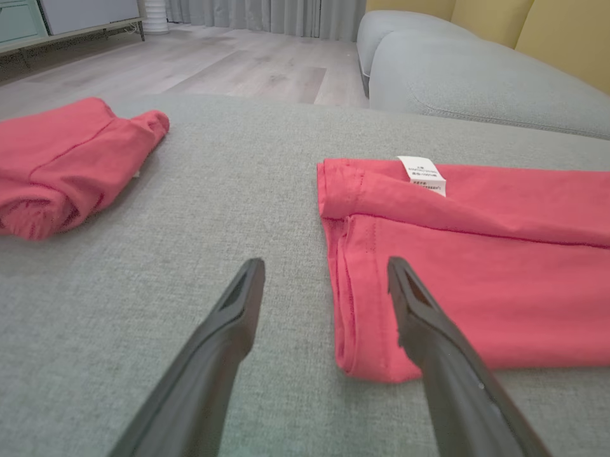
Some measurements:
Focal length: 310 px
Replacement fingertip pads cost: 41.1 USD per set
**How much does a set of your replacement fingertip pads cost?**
A set of replacement fingertip pads costs 41.1 USD.

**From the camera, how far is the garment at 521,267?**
The distance between the lens and the garment at 521,267 is 16.2 centimeters.

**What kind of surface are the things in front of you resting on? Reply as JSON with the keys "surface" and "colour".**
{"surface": "fabric-covered surface", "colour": "grey-green"}

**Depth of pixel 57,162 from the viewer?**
From the viewpoint of this photo, pixel 57,162 is 17.6 centimeters away.

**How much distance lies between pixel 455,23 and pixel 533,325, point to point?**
The straight-line distance between pixel 455,23 and pixel 533,325 is 264.5 centimeters.

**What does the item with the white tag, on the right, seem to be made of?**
Soft fabric

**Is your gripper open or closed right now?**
Open

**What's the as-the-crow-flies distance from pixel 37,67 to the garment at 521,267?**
The real-world distance between pixel 37,67 and the garment at 521,267 is approximately 245.3 centimeters.

